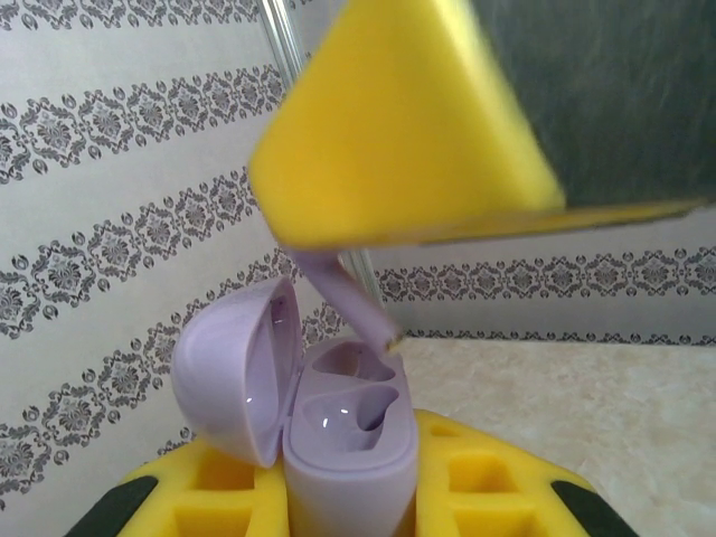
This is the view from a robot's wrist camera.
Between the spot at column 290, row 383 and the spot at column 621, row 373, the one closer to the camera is the spot at column 290, row 383.
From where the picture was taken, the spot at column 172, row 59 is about 0.569 m away.
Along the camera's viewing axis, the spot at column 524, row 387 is 0.584 m out.
